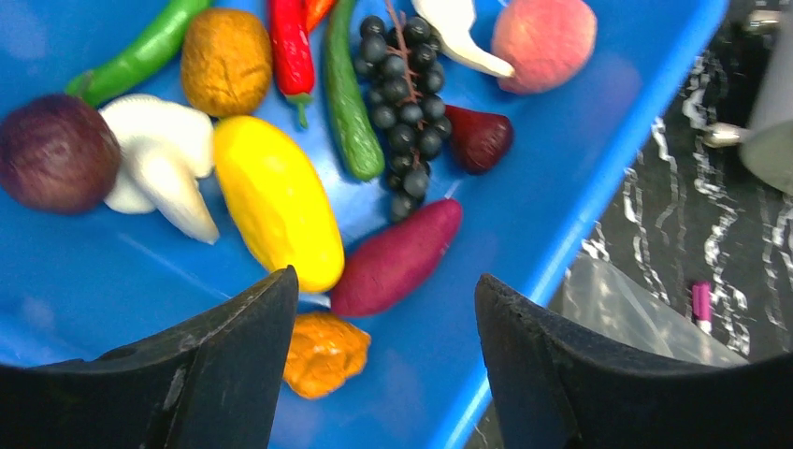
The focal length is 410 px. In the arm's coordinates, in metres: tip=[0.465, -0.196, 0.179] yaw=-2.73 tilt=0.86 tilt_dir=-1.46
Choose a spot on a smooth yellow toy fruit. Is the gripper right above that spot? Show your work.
Smooth yellow toy fruit: at (271, 184)
Where the gripper would land: (331, 248)
Offset right in the picture ≈ -0.036 m
Offset up in the picture ≈ 0.038 m
Picture right, in the arm's axes = (cos(yaw), sin(yaw)) = (cos(-2.73), sin(-2.73)) = (-0.916, -0.400)
Picture up, in the arm's axes = (-sin(yaw), cos(yaw)) = (0.400, -0.916)
Move = offset right × picture right + offset up × picture up = -0.036 × (-0.916, -0.400) + 0.038 × (0.400, -0.916) = (0.048, -0.020) m
Target = tip + move = (0.465, -0.196) + (0.048, -0.020) = (0.513, -0.216) m
Length of the move = √(0.048² + (-0.020)²) = 0.052 m
Lined up (within 0.02 m)? 0.052 ≥ 0.02, so no
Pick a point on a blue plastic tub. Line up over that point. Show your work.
Blue plastic tub: at (106, 276)
Where the gripper would land: (331, 248)
Offset right in the picture ≈ -0.121 m
Offset up in the picture ≈ -0.010 m
Picture right, in the arm's axes = (cos(yaw), sin(yaw)) = (cos(-2.73), sin(-2.73)) = (-0.916, -0.400)
Picture up, in the arm's axes = (-sin(yaw), cos(yaw)) = (0.400, -0.916)
Move = offset right × picture right + offset up × picture up = -0.121 × (-0.916, -0.400) + (-0.010) × (0.400, -0.916) = (0.107, 0.058) m
Target = tip + move = (0.465, -0.196) + (0.107, 0.058) = (0.572, -0.138) m
Length of the move = √(0.107² + 0.058²) = 0.122 m
Lined up before moving (within 0.02 m)? 0.122 ≥ 0.02, so no
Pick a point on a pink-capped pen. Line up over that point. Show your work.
Pink-capped pen: at (700, 290)
Where the gripper would land: (331, 248)
Offset right in the picture ≈ 0.399 m
Offset up in the picture ≈ -0.064 m
Picture right, in the arm's axes = (cos(yaw), sin(yaw)) = (cos(-2.73), sin(-2.73)) = (-0.916, -0.400)
Picture up, in the arm's axes = (-sin(yaw), cos(yaw)) = (0.400, -0.916)
Move = offset right × picture right + offset up × picture up = 0.399 × (-0.916, -0.400) + (-0.064) × (0.400, -0.916) = (-0.391, -0.101) m
Target = tip + move = (0.465, -0.196) + (-0.391, -0.101) = (0.074, -0.297) m
Length of the move = √((-0.391)² + (-0.101)²) = 0.404 m
Lined up before moving (within 0.02 m)? 0.404 ≥ 0.02, so no
